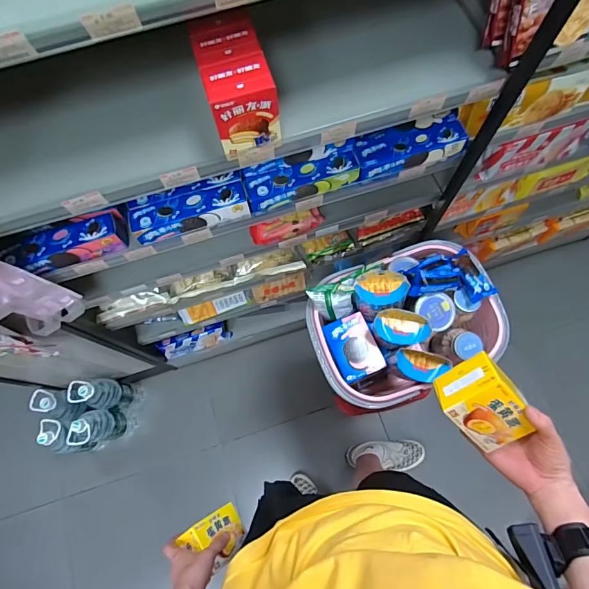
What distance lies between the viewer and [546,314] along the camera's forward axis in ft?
6.09

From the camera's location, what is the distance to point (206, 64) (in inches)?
19.70

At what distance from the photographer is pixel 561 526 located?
1.557ft

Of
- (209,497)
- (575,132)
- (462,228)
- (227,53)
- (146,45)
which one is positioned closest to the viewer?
(227,53)

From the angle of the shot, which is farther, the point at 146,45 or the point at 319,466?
the point at 319,466

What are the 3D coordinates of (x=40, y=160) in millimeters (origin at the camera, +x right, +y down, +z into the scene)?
(-427, -225, 650)

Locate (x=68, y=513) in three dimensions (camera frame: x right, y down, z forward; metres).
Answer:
(-0.823, 0.797, 1.409)

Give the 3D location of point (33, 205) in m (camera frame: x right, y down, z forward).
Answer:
(-0.440, -0.150, 0.652)

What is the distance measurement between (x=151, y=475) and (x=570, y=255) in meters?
2.06

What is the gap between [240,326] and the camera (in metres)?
1.47

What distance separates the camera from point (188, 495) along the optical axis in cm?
146.8

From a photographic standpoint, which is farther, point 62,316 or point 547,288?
point 547,288

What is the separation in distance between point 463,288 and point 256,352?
2.847 feet

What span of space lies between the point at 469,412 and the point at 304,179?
0.47 m

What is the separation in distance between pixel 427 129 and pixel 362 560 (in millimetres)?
702

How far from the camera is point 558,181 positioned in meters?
1.08

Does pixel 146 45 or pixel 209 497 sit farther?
pixel 209 497

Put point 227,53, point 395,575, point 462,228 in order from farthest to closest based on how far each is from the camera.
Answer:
point 462,228 → point 227,53 → point 395,575

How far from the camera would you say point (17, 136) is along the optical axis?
24.55 inches

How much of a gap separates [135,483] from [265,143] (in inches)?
55.12

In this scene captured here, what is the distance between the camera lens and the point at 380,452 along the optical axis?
1.33 m

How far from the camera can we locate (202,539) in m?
0.69

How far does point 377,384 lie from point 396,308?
277 mm
